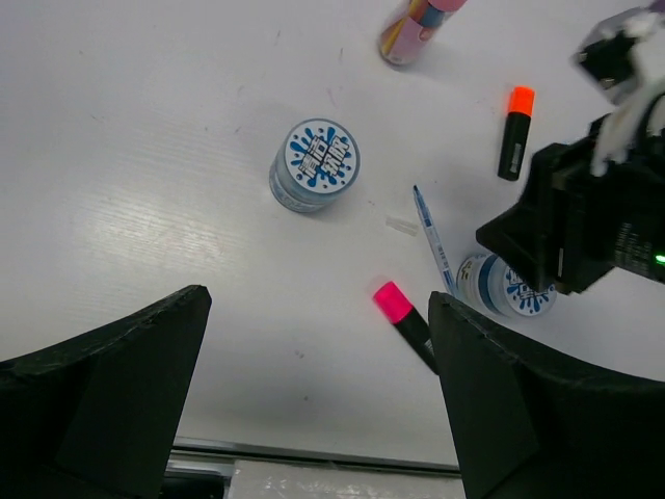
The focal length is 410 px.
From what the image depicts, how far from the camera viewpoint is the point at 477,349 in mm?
99

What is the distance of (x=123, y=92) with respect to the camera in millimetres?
346

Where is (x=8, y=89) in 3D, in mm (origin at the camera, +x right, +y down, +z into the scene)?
(-258, -130, 322)

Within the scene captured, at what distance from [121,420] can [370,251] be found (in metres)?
0.321

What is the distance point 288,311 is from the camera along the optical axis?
1.220ft

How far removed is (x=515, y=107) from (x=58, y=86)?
1.458ft

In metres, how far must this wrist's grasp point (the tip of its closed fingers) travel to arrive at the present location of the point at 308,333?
0.234

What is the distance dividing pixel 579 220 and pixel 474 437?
17.8 centimetres

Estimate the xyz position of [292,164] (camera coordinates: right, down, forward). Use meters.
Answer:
(-0.031, -0.068, 0.312)

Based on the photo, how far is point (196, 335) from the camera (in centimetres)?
14.1

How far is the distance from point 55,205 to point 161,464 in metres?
0.291

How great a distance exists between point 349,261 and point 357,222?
3.9 cm

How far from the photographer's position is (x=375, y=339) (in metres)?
0.393

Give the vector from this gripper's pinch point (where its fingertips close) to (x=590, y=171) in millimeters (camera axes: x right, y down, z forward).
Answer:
(146, -61, 70)

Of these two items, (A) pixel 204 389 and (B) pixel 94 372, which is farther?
(A) pixel 204 389

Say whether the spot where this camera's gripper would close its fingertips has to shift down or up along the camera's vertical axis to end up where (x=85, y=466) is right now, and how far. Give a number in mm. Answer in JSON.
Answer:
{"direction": "down", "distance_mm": 25}

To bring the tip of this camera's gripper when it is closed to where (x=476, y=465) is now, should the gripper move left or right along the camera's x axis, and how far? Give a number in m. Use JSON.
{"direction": "right", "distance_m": 0.041}

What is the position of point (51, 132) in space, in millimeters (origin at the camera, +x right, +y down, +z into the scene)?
(-229, -98, 328)

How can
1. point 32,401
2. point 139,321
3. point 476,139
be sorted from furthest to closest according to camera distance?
point 476,139 > point 139,321 > point 32,401

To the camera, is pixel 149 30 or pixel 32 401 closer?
pixel 32 401

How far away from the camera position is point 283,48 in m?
0.389

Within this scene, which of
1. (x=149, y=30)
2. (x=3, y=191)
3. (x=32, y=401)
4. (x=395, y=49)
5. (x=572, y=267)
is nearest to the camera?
(x=32, y=401)

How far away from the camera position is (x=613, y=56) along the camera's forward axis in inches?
7.80

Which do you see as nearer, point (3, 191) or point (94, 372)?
point (94, 372)

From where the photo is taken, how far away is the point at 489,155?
0.447 metres

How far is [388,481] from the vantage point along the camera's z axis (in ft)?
1.251

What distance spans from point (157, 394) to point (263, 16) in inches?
15.08
